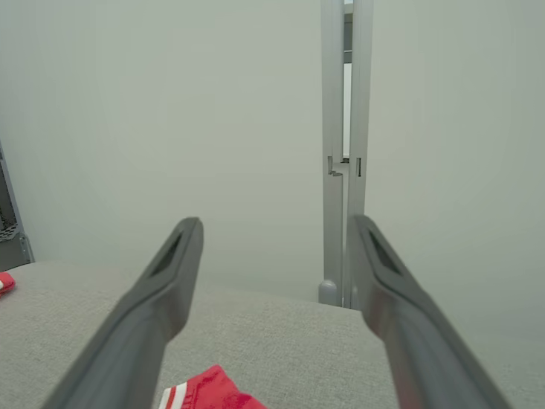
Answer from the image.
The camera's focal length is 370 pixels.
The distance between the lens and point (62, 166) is 96.9 centimeters.
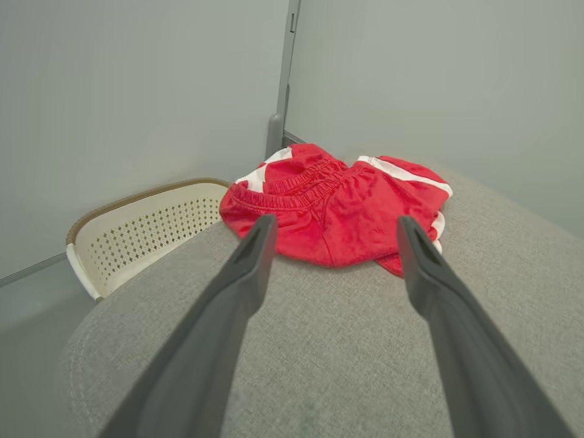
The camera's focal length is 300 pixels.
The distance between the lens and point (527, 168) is 59.2 centimeters.
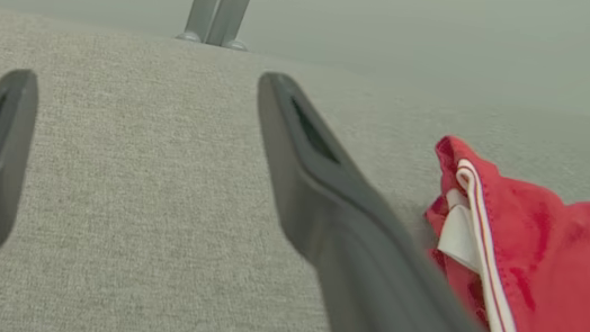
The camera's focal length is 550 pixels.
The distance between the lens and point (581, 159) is 52.6 centimeters.
